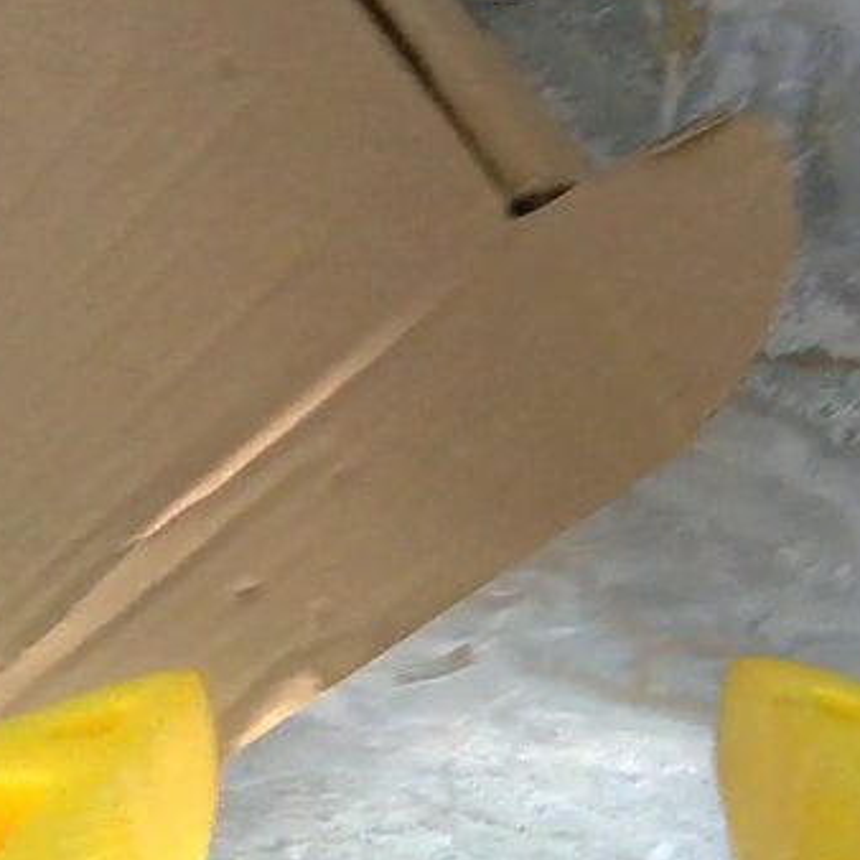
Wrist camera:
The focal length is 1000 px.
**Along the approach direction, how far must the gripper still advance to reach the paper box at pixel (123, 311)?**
That'd be 12.6 cm.

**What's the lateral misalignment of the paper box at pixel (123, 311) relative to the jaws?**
My estimate is 7.2 cm left.

